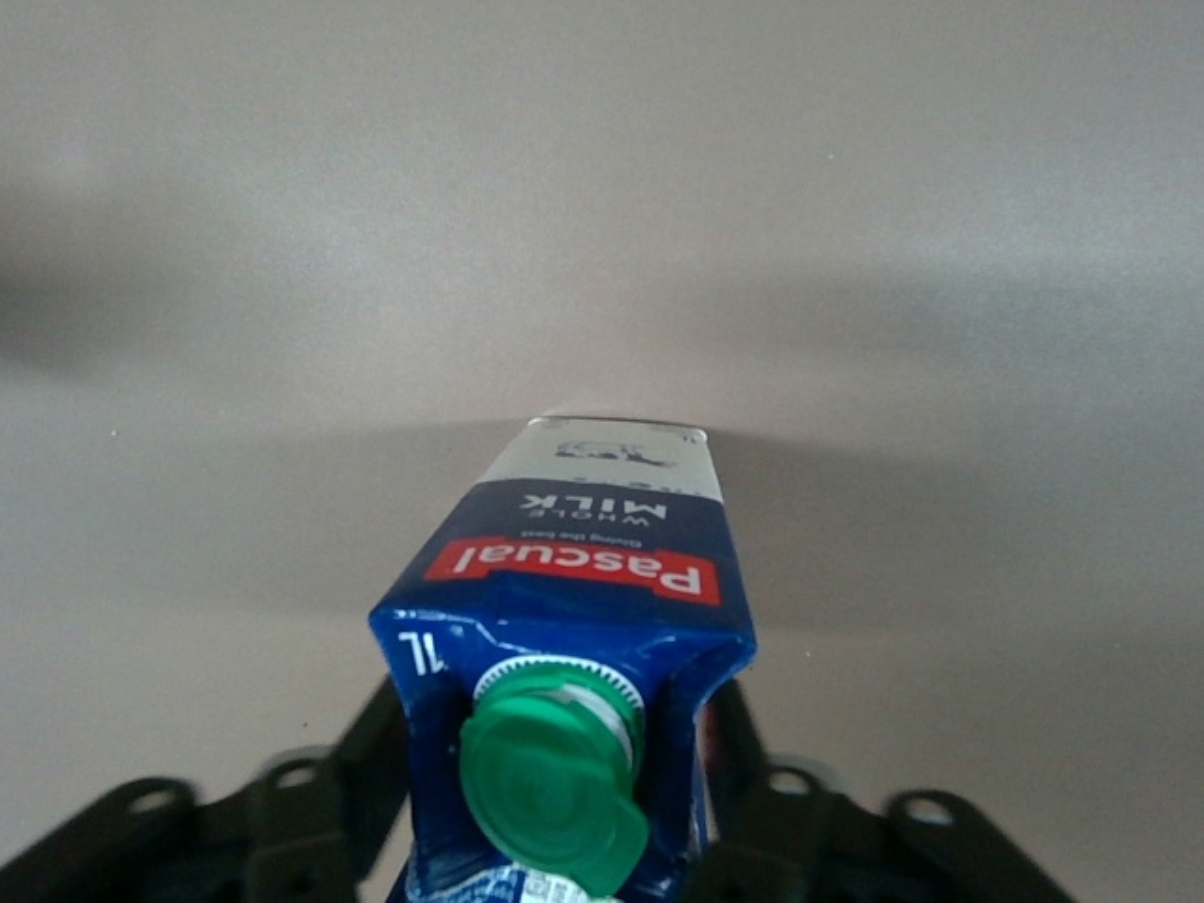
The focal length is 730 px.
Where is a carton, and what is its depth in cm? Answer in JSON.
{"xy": [572, 642], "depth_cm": 12.8}
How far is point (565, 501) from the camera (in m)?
0.183
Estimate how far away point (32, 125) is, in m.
0.292
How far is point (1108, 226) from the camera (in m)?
0.278
